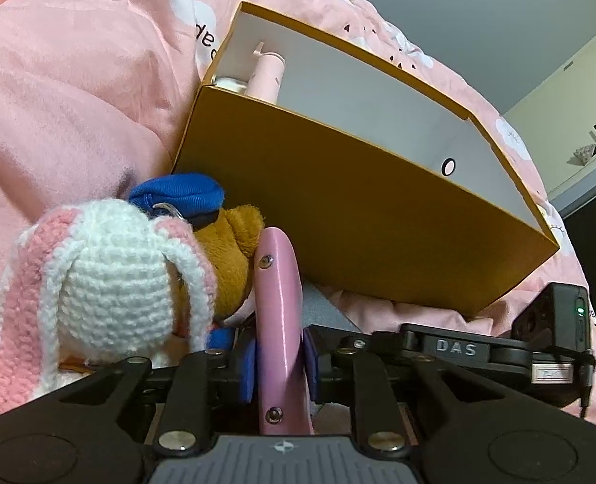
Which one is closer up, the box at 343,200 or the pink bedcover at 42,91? the pink bedcover
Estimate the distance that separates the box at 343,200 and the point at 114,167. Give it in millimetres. 122 mm
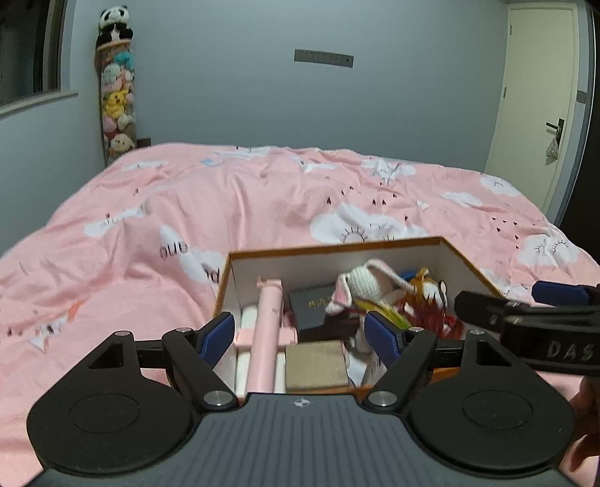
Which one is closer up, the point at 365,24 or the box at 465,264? the box at 465,264
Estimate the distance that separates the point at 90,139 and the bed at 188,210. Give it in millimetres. 1744 mm
